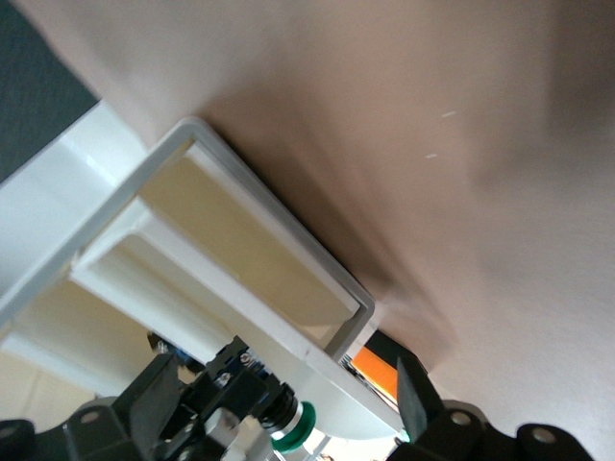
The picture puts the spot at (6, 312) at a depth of 26.4 centimetres.
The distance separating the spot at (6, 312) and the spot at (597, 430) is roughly 42.9 centimetres.
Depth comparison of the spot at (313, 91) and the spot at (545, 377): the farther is the spot at (545, 377).
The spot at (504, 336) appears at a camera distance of 24.5 centimetres.
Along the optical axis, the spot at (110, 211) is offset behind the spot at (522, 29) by 19.1 centimetres.
